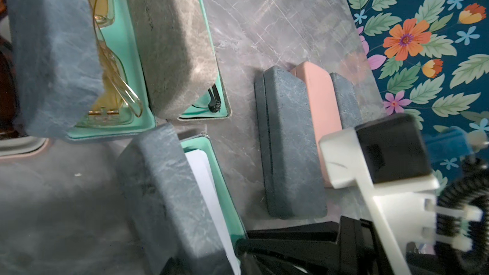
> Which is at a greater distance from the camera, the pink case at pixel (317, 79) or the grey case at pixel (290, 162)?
pink case
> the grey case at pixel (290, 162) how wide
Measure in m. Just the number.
0.066
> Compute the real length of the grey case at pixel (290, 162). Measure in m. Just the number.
0.156
